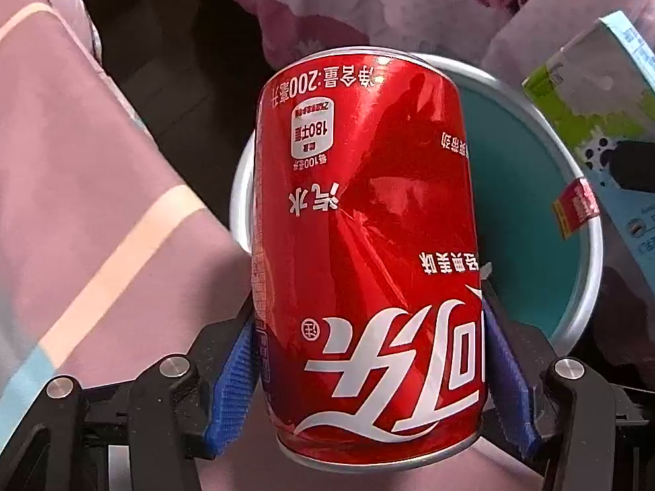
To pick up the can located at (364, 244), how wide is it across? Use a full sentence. Edge to edge, the can located at (364, 244) spans 5.1 centimetres.
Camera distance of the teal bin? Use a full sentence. The teal bin has a depth from the camera of 28.2 centimetres.
